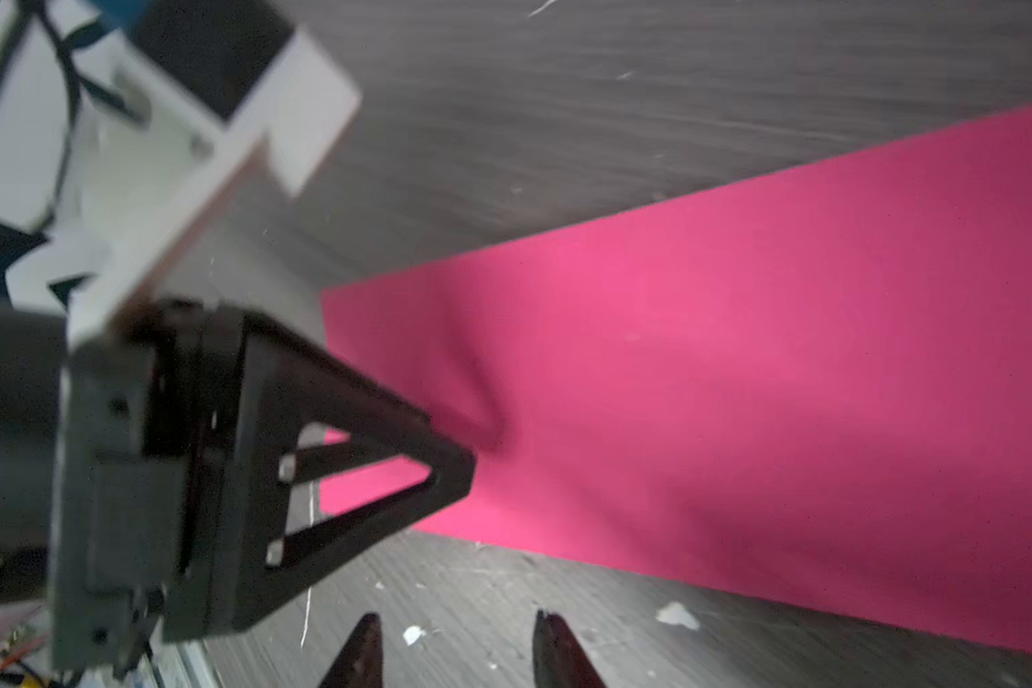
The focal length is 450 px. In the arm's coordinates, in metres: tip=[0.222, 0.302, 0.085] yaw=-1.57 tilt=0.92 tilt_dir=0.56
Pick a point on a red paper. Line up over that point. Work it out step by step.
Red paper: pixel (793, 385)
Spot straight below the gripper: (597, 590)
Offset right in the image ≈ 0.063 m
Offset up in the image ≈ 0.056 m
Image right, in the arm's axes = (cos(yaw), sin(yaw)) = (cos(-1.57), sin(-1.57)) = (0.001, -1.000)
Image up, in the arm's axes = (-sin(yaw), cos(yaw)) = (1.000, 0.001)
Move = offset right · image right + offset up · image up = 0.063 · (0.001, -1.000) + 0.056 · (1.000, 0.001) = (0.056, -0.063) m
New position = tip + move = (0.222, 0.302) + (0.056, -0.063) = (0.278, 0.239) m
Distance to move = √(0.056² + (-0.063)²) = 0.084 m
Lined up already (within 0.02 m)? 0.084 ≥ 0.02, so no
